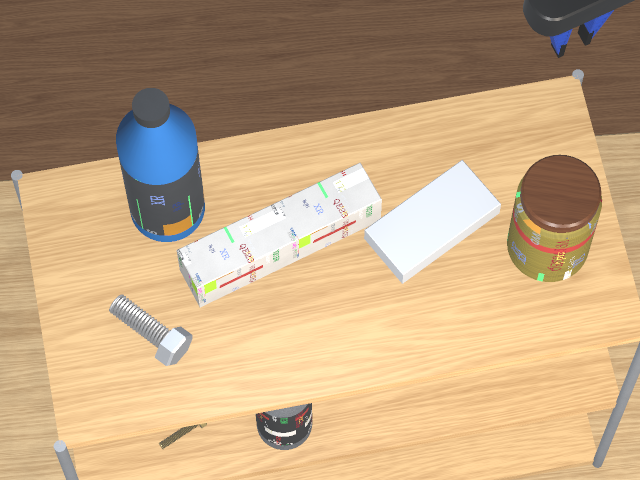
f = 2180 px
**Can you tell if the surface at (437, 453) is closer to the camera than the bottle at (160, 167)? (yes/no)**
no

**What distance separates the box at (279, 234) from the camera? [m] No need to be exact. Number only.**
1.9

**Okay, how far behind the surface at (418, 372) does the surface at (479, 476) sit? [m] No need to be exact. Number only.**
0.4

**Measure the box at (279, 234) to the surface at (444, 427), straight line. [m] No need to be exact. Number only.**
0.3

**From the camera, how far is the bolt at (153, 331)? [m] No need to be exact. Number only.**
1.9

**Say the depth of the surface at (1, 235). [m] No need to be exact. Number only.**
2.4

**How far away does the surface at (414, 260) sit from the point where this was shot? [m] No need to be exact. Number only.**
1.9

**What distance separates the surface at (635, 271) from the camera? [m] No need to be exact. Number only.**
2.3

